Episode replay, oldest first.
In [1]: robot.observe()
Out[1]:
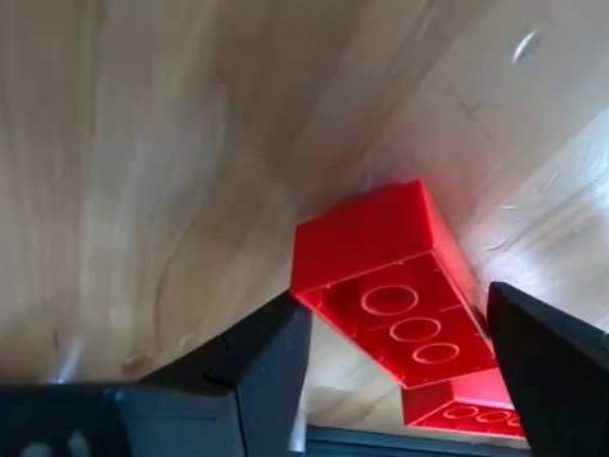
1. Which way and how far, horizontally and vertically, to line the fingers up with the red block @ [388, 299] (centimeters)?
0.5 cm to the left / 0.7 cm up
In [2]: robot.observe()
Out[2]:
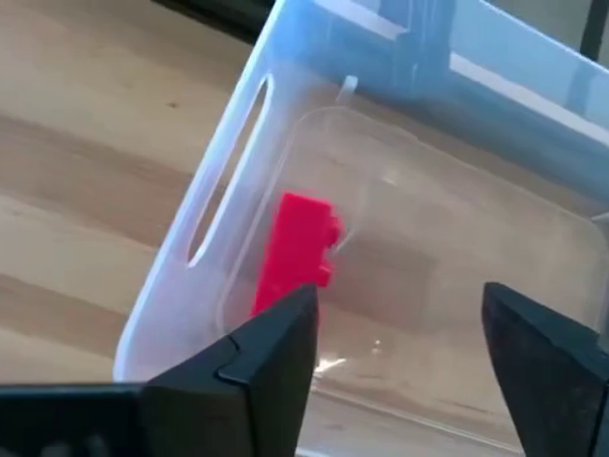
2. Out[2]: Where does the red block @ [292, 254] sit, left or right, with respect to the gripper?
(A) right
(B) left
B
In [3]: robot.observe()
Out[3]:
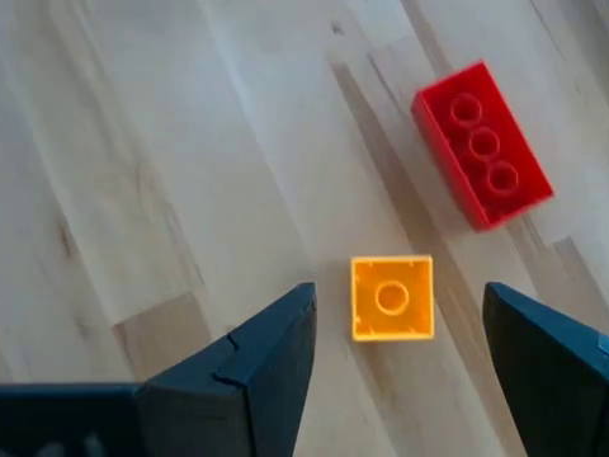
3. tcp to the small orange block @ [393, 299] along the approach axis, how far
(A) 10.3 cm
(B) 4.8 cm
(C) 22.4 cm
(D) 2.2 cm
B
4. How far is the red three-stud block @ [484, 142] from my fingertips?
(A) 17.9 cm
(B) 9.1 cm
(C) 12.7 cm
B
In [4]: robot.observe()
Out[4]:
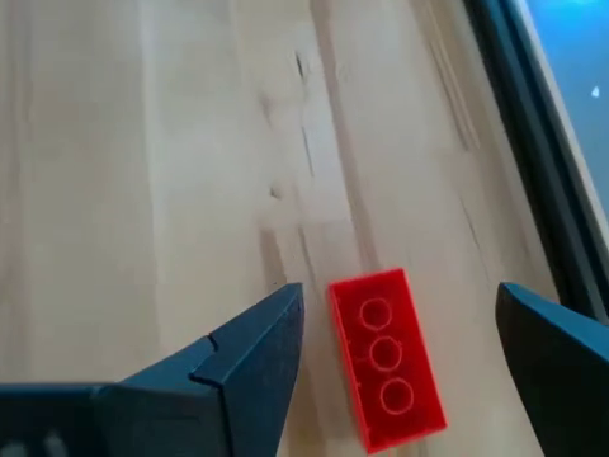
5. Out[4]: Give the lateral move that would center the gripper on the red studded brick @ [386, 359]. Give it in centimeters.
0.3 cm to the left
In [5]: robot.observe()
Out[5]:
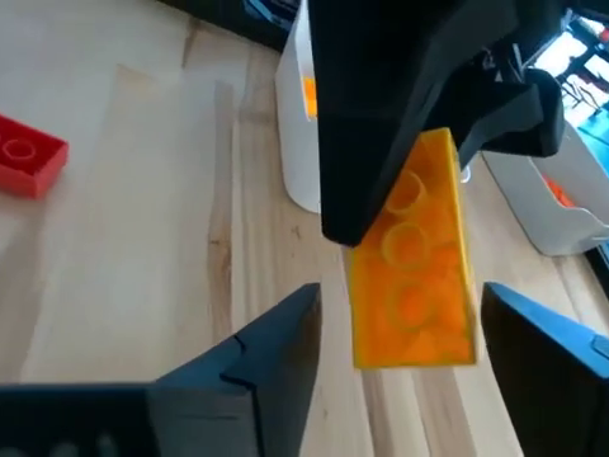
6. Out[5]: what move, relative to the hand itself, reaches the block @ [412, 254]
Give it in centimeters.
0.1 cm to the right / 1.4 cm up / 0.1 cm back
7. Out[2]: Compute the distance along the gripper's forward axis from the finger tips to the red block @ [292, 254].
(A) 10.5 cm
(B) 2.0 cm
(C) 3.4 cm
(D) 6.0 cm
C
